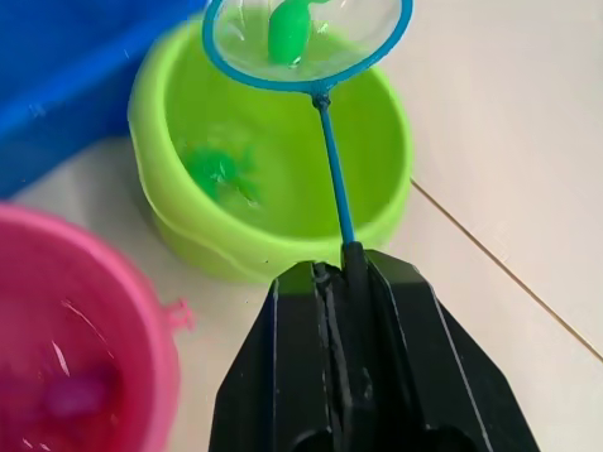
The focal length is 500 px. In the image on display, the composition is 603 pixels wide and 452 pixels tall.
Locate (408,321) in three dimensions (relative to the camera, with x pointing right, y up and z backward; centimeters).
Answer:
(1.4, -1.3, -6.6)

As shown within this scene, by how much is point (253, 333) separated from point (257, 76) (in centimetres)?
12.5

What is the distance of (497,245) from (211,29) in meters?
0.231

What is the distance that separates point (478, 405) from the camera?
58 millimetres

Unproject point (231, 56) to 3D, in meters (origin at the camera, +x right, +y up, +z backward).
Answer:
(-0.025, 0.062, -0.183)

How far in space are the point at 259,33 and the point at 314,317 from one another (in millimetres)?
140

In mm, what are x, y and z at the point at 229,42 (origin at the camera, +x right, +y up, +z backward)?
(-27, 68, -184)

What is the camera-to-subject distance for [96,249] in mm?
164

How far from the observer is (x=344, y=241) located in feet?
0.412

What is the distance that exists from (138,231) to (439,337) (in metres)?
0.197

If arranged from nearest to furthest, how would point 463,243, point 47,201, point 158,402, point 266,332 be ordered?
point 266,332
point 158,402
point 47,201
point 463,243

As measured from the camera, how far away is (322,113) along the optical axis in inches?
6.83

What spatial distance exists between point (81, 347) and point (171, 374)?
0.208ft

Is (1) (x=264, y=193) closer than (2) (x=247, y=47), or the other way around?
(2) (x=247, y=47)

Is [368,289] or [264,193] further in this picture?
[264,193]

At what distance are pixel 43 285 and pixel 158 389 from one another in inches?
2.83

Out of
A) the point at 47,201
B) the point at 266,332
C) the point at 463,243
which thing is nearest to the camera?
the point at 266,332

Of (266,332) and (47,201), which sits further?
(47,201)

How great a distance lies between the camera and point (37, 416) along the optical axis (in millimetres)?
190

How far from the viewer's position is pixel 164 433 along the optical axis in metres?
0.154

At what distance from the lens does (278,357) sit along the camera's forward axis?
63 mm

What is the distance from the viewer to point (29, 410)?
7.47 inches

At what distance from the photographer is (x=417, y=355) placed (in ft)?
0.202
